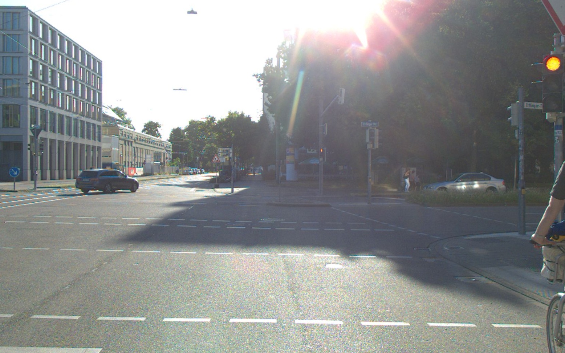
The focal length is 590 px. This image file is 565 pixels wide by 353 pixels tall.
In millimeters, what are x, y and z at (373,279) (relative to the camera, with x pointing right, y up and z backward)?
(1381, -1482, -8903)

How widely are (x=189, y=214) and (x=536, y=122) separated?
3168cm

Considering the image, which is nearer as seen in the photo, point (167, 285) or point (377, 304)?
point (377, 304)

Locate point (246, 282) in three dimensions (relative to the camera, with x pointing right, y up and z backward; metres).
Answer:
(-0.52, -1.44, -8.39)

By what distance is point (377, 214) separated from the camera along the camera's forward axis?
68.1 ft

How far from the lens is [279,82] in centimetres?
4750

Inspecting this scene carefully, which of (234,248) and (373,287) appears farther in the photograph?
(234,248)

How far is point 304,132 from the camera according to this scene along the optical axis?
4601cm

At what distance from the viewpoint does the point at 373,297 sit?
746 centimetres

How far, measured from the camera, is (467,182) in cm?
3298

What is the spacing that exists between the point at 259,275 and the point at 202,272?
895mm

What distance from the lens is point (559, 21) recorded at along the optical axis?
8.42m

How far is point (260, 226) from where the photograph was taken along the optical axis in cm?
1694

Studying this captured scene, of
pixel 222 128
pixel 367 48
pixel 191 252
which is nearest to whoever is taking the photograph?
pixel 191 252

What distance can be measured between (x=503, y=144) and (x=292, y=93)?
16.6 metres

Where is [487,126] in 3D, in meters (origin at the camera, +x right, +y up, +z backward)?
(15.03, 3.50, -43.18)

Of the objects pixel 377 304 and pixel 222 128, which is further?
pixel 222 128

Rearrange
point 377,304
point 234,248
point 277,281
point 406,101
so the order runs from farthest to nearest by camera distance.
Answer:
point 406,101 > point 234,248 > point 277,281 > point 377,304

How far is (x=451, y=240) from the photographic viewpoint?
1381 centimetres

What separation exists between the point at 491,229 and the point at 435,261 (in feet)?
21.1

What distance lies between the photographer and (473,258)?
10976 mm

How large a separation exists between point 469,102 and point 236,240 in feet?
113

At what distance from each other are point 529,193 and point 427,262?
1637 centimetres
